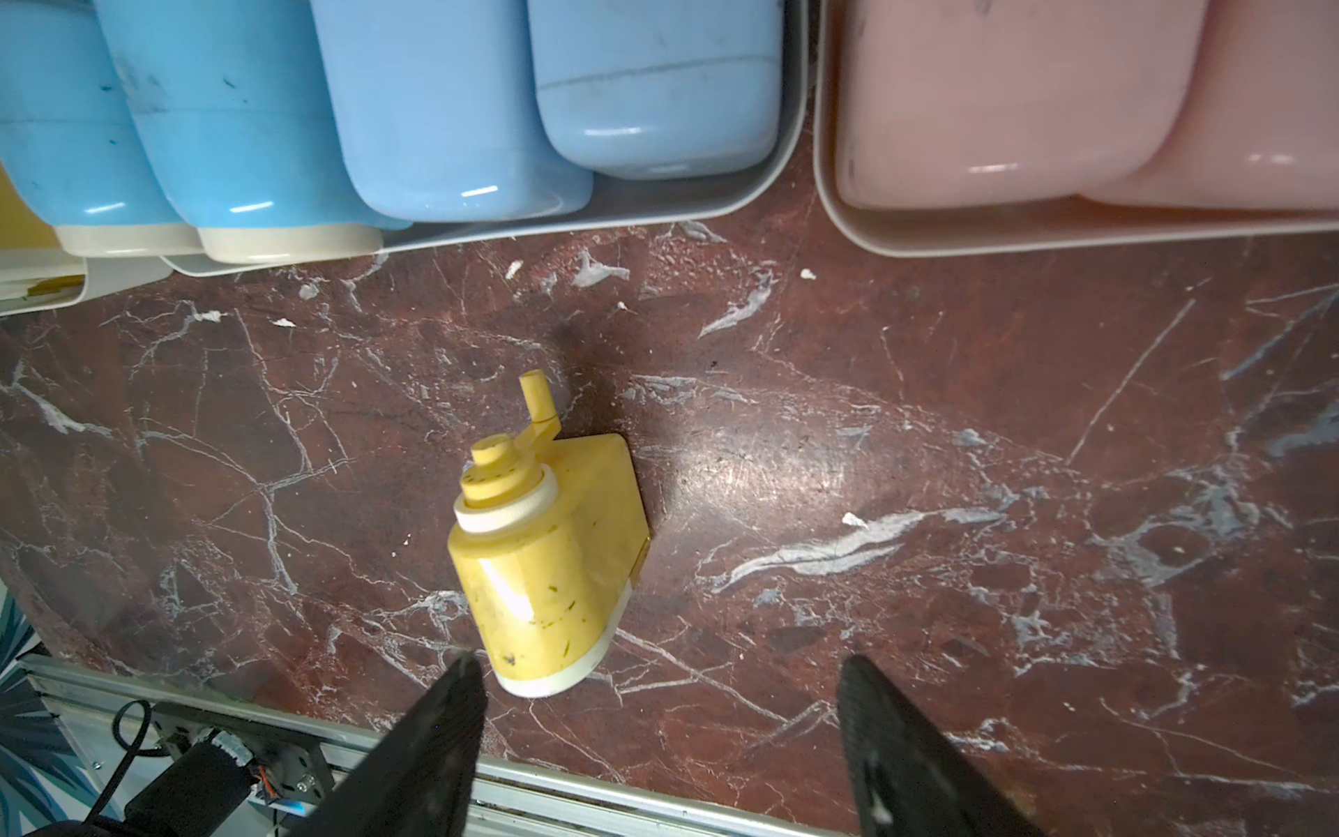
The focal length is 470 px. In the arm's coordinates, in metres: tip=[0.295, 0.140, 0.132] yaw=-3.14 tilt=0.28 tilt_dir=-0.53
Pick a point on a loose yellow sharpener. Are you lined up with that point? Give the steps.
Loose yellow sharpener: pixel (546, 551)
Where the gripper would land: (729, 443)
Gap right in the picture ~ -0.051 m
Gap up in the picture ~ -0.012 m
Picture right, in the arm's axes = (cos(yaw), sin(yaw)) = (cos(-3.14), sin(-3.14)) = (-1.000, -0.002)
Picture up, in the arm's axes = (-sin(yaw), cos(yaw)) = (0.002, -1.000)
Move = gap right * picture right + gap up * picture up = -0.051 * (-1.000, -0.002) + (-0.012) * (0.002, -1.000) = (0.051, 0.012) m
Goal = tip + move = (0.295, 0.140) + (0.051, 0.012) = (0.346, 0.152) m
Length of the move = sqrt(0.051**2 + 0.012**2) = 0.052 m
Lined up (within 0.02 m)? 0.052 >= 0.02, so no
